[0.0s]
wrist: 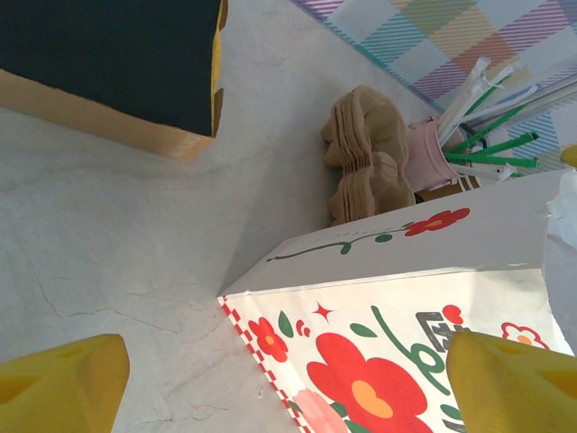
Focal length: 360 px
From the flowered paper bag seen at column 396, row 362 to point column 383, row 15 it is 23.5 inches.
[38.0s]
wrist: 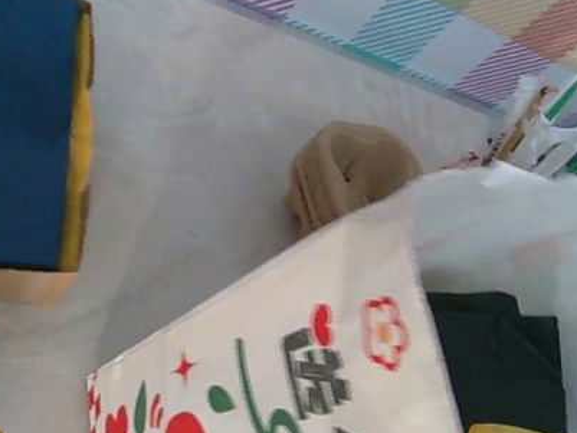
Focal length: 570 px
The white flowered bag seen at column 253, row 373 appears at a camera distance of 6.6 inches.
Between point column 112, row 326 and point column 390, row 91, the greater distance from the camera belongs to point column 390, row 91.
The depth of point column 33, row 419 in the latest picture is 12.0 inches.
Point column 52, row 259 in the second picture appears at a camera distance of 11.7 inches.
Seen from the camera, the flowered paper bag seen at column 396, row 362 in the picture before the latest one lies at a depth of 8.4 inches.
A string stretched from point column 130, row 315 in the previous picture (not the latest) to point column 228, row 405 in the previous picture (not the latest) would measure 4.8 inches.
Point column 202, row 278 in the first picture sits 13.1 inches from the camera.
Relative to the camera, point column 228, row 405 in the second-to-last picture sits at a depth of 12.5 inches.
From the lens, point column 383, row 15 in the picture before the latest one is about 23.9 inches away.
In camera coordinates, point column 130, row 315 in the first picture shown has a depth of 11.2 inches.
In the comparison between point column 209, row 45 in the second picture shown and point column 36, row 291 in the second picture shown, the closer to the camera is point column 36, row 291 in the second picture shown.
